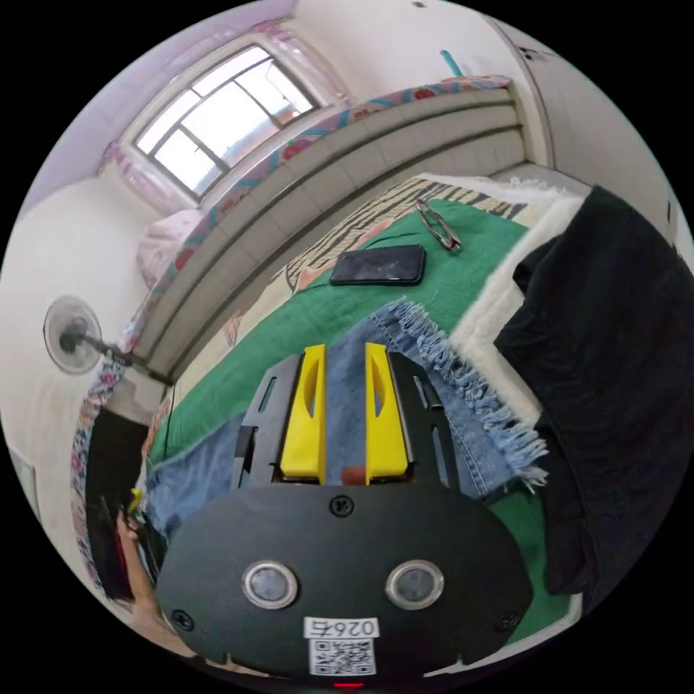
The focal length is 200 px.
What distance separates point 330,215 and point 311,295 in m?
0.829

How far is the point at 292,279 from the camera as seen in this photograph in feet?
1.827

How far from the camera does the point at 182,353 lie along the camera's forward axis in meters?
1.281

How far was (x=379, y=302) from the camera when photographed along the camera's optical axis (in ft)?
1.097

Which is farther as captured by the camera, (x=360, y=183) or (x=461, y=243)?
(x=360, y=183)

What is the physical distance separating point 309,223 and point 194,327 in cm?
103.2

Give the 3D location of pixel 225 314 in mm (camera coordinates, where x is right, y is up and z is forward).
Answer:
(-812, 268, 1206)

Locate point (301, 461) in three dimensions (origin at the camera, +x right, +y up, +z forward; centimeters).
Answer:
(-1.6, -3.7, 6.3)

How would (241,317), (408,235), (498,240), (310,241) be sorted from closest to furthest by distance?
(498,240) → (408,235) → (241,317) → (310,241)

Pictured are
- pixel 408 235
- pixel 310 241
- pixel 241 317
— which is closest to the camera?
pixel 408 235

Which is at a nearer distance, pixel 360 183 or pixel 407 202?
pixel 407 202

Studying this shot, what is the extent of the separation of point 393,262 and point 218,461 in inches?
22.17

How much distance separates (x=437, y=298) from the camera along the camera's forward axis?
281mm

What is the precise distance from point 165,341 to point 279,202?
1.255 m

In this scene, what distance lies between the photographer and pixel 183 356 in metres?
1.295

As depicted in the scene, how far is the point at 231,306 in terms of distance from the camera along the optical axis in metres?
1.187

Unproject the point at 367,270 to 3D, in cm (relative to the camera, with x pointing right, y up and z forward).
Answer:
(3.9, 16.1, 36.9)

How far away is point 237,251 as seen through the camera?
96.0cm

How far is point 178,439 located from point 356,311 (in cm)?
75.6

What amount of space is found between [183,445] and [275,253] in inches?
41.01

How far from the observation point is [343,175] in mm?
819

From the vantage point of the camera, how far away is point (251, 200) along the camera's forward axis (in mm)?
786
